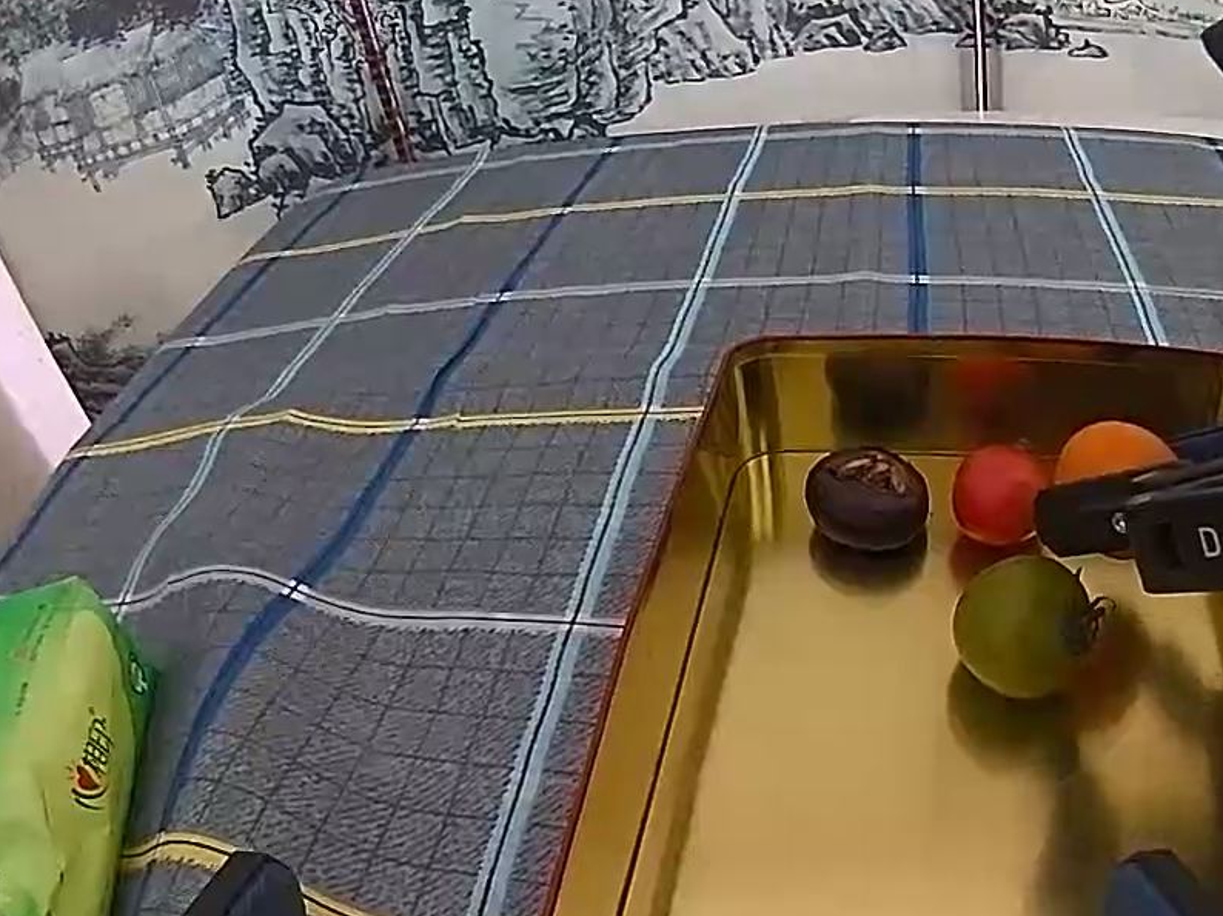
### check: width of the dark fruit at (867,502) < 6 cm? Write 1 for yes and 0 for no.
1

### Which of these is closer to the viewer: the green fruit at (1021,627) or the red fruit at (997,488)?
That would be the green fruit.

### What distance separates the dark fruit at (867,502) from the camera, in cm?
Depth: 28.2 cm.

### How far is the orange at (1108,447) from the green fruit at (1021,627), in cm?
Estimated: 6.2 cm.

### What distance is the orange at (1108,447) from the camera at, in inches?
Roughly 9.6 in.

